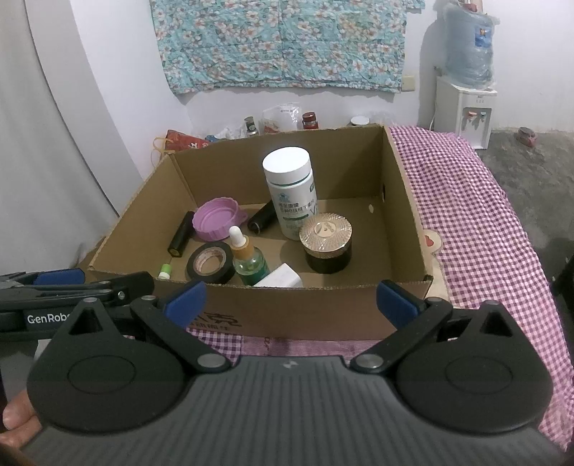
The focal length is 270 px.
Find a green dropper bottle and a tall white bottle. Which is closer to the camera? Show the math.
Green dropper bottle: pixel (248, 259), depth ~ 26.0 cm
Tall white bottle: pixel (290, 189), depth ~ 29.2 cm
Compare the depths: 26.0 < 29.2
Closer to the camera: green dropper bottle
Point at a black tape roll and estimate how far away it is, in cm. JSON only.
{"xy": [212, 263], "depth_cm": 34.4}
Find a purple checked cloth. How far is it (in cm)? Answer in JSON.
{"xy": [466, 200], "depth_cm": 32.5}
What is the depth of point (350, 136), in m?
0.321
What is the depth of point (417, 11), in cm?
87.2
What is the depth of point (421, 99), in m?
1.216
